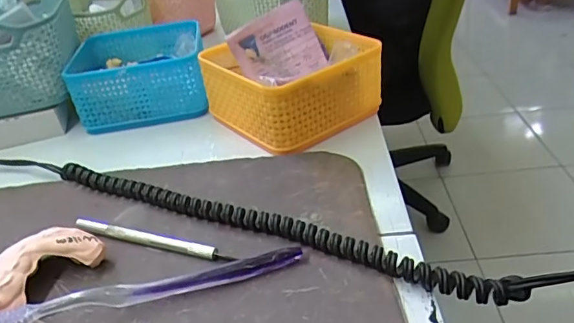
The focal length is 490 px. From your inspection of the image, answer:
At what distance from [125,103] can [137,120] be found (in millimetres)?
20

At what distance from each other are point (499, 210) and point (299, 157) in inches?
48.46

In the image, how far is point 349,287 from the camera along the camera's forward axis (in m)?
0.28

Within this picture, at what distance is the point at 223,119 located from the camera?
461 millimetres

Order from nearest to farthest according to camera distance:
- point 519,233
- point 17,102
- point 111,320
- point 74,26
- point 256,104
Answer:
point 111,320 < point 256,104 < point 17,102 < point 74,26 < point 519,233

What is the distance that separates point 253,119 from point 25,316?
0.22 meters

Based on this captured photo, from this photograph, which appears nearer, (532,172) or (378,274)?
(378,274)

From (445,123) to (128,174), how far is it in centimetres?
103.0

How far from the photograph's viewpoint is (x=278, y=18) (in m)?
0.46

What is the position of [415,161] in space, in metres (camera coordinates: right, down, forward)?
(0.441, 0.001, 1.686)

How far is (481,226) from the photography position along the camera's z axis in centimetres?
141.8

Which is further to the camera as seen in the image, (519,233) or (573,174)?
(573,174)

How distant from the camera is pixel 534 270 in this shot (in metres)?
1.34

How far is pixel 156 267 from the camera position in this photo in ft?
1.03

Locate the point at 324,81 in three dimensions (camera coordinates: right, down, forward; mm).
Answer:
(30, -65, 400)

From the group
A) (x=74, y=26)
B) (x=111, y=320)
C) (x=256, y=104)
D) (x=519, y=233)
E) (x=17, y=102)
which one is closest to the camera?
(x=111, y=320)

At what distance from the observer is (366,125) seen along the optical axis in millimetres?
451

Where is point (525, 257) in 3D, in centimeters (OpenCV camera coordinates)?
(65.3, 26.3, 134.6)

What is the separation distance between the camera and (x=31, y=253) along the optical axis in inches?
11.86

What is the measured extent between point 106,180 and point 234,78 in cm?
13.1

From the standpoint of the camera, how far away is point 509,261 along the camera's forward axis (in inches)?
53.60

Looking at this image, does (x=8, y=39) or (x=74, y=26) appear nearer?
(x=8, y=39)

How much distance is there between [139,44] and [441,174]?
55.41 inches
